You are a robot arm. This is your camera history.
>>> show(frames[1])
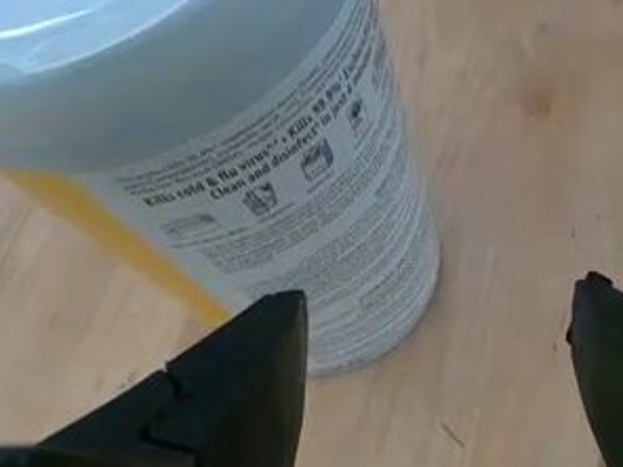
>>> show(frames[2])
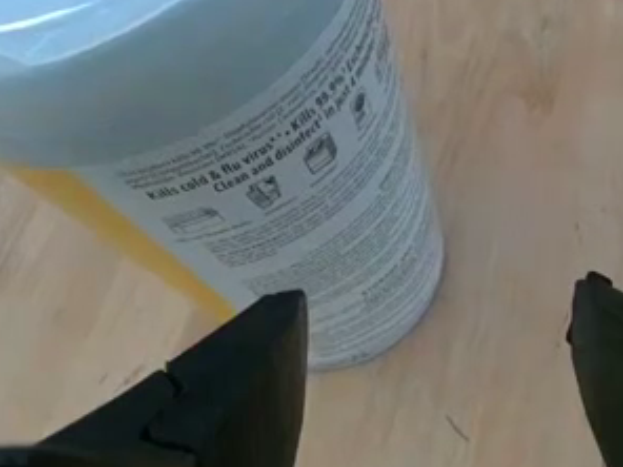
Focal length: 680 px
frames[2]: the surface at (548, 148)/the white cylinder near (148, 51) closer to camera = The white cylinder near (148, 51).
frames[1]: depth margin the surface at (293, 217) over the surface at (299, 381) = 7.5 centimetres.
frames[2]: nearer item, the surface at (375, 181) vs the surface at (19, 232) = The surface at (375, 181).
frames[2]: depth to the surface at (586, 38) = 32.3 centimetres.
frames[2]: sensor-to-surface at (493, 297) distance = 28.6 centimetres.
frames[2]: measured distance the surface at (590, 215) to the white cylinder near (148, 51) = 22.8 centimetres.
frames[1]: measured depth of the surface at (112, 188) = 14.5 centimetres.
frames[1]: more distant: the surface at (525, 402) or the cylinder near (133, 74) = The surface at (525, 402).
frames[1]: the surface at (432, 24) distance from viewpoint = 35.5 centimetres.
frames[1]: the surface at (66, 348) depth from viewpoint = 33.4 centimetres.
